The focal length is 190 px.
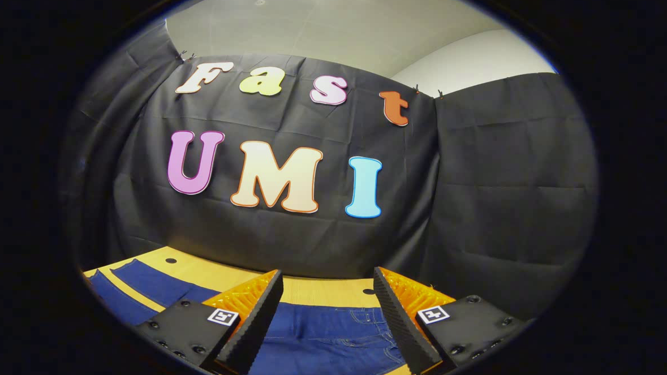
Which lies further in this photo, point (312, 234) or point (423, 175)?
point (423, 175)

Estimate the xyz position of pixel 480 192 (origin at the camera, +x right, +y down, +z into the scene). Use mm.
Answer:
(739, 21, 678)

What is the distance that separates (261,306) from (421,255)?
1027 millimetres

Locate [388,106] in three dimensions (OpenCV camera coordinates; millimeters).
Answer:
(323, -541, 921)

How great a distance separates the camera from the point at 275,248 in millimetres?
669

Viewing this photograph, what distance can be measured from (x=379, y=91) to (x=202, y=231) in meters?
1.257

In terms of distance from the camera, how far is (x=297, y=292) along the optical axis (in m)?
0.566

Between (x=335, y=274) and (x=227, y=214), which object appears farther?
(x=335, y=274)

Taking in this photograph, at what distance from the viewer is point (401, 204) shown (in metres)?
0.832

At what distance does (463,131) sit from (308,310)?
122.8cm

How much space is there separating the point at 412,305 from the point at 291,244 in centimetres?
67.0

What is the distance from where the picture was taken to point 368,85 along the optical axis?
35.95 inches

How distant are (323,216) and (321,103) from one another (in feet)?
2.032

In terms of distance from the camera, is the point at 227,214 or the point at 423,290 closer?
the point at 423,290

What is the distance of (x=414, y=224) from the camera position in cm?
86.1

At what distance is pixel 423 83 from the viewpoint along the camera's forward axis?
127.6 centimetres

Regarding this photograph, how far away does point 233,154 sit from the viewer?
2.160 ft

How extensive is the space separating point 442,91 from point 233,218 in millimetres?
1691

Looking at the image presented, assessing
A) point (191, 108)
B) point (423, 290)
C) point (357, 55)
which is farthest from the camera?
point (357, 55)

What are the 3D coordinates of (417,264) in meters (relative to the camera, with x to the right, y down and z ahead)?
(0.483, 0.493, 0.857)

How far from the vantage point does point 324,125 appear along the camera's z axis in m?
0.792

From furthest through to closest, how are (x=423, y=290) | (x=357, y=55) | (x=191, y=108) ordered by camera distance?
(x=357, y=55), (x=191, y=108), (x=423, y=290)

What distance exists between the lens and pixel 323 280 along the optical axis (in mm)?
700
